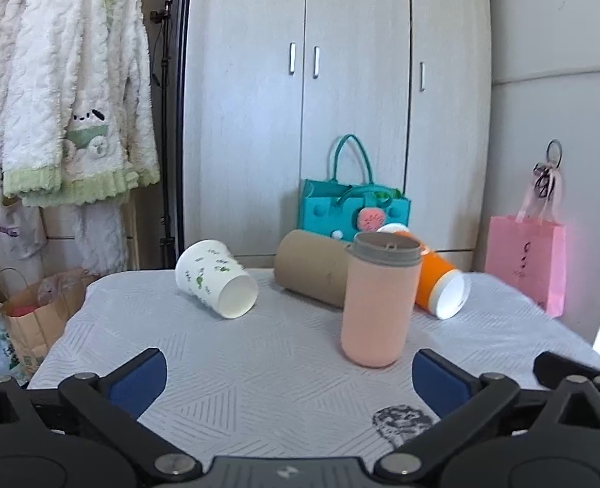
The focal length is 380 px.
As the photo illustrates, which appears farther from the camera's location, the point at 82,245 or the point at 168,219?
the point at 168,219

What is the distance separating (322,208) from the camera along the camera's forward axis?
96.5 cm

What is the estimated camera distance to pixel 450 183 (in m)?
1.255

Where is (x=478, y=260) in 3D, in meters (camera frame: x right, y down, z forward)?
(0.664, 0.054, 1.325)

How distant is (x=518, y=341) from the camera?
38.2 centimetres

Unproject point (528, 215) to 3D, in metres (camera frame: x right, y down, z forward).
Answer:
(0.695, -0.093, 1.021)

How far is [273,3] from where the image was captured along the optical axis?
3.168 feet

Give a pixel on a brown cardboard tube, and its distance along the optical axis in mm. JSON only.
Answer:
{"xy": [313, 265], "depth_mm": 432}

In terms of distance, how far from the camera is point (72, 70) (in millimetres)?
586

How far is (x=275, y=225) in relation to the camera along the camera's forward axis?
45.58 inches

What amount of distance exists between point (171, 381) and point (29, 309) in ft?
3.009

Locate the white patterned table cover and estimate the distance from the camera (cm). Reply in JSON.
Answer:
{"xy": [259, 383], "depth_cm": 30.0}

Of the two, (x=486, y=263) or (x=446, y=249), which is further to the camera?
(x=446, y=249)

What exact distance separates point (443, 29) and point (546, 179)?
0.601 metres

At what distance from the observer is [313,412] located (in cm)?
26.7

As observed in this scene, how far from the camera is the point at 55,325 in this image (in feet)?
2.855

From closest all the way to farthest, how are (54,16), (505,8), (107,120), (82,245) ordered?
(54,16)
(107,120)
(82,245)
(505,8)

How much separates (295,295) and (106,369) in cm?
24.5

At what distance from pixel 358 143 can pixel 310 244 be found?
0.722m

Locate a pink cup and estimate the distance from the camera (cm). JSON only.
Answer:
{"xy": [376, 299], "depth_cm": 30.5}
